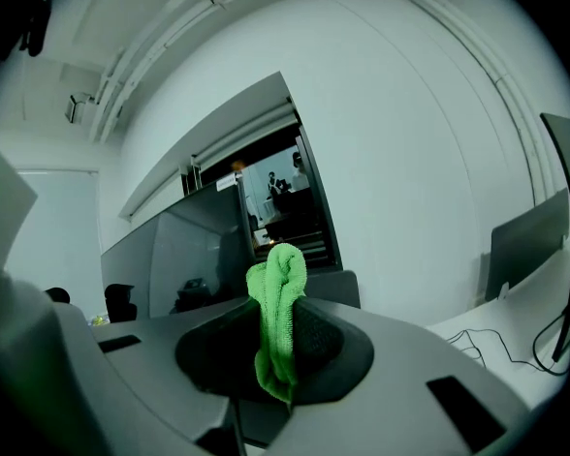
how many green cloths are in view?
just one

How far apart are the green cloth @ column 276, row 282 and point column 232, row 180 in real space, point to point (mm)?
About 92 millimetres, straight-line.

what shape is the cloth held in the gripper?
It's bunched into a long, narrow strip that hangs down, with a rounded fold at the top.

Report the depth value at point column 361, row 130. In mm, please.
Roughly 372 millimetres from the viewpoint.

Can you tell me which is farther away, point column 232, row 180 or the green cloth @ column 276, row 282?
My answer is point column 232, row 180.

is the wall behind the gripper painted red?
no, it's white

